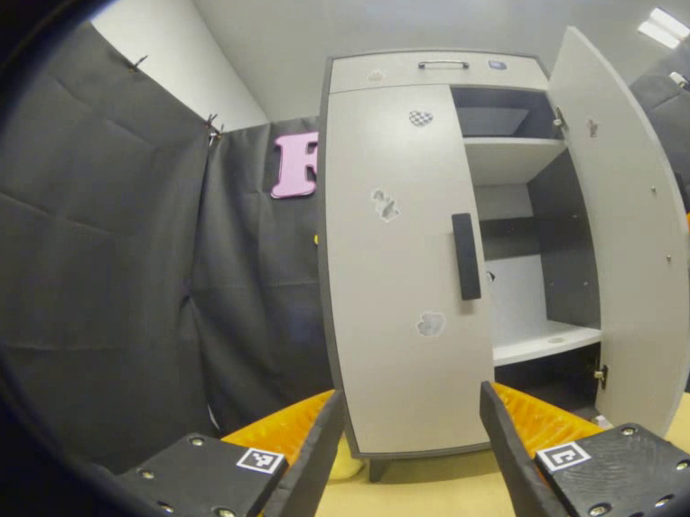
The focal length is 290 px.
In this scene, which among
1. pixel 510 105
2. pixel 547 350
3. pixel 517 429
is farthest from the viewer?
pixel 510 105

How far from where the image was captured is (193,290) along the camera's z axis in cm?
110.4

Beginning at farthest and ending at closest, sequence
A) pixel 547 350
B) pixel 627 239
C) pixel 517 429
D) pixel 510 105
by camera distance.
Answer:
pixel 510 105 → pixel 547 350 → pixel 627 239 → pixel 517 429

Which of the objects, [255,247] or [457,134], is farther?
[255,247]

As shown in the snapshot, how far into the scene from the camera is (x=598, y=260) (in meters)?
0.39

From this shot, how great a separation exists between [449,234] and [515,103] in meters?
0.46

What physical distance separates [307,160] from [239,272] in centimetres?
62.1

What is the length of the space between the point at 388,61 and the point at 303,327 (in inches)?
41.12

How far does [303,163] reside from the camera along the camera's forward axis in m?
1.22

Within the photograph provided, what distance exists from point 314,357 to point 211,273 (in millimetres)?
565

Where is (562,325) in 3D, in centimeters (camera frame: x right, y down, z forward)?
(52.2, 19.9, 54.7)

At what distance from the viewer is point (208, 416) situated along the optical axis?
91.5cm

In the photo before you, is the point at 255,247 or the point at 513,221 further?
the point at 255,247

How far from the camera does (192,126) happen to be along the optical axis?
44.52 inches

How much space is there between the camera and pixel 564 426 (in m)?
0.07

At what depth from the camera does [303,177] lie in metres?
1.21

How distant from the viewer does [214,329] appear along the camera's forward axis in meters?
1.08

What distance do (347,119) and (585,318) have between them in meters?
0.71

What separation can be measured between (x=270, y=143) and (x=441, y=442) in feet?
4.62

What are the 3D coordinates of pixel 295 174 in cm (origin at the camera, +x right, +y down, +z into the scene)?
(-23.0, -41.3, 122.0)

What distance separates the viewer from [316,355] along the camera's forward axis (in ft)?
3.57

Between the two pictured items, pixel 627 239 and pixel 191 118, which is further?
pixel 191 118

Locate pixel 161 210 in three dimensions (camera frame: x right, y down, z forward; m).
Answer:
(-0.733, -0.194, 0.954)
